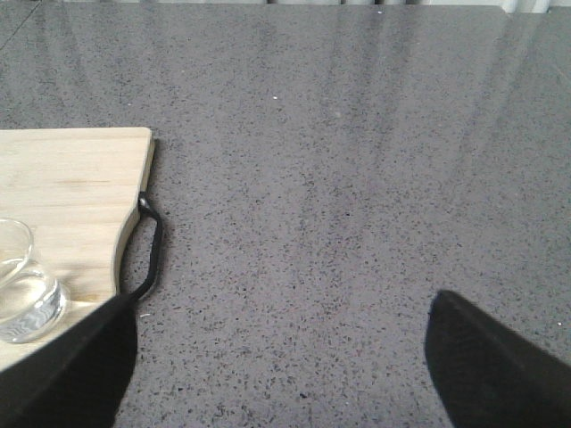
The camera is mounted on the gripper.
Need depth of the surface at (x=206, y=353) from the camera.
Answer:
About 27.1 cm
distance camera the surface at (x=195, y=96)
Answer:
About 47.1 cm
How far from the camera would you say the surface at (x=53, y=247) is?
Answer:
About 30.3 cm
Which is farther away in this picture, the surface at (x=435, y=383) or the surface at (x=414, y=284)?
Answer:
The surface at (x=414, y=284)
